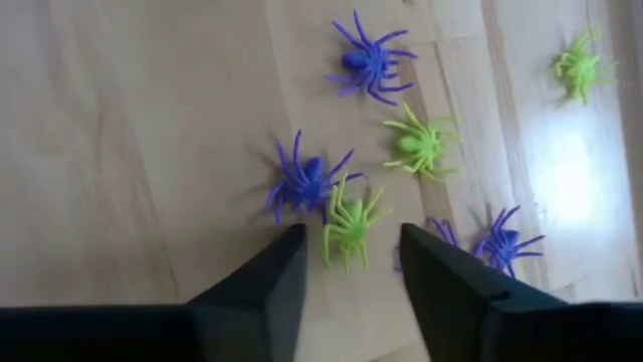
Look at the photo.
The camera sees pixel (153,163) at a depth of 9.7 centimeters.
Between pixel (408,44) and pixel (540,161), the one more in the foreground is pixel (408,44).
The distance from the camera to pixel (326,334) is 11.5 centimeters.
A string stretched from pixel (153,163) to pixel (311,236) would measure 5.5 centimeters.
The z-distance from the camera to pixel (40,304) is 9.0 centimeters.
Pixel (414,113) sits 12.3 centimeters from the camera.
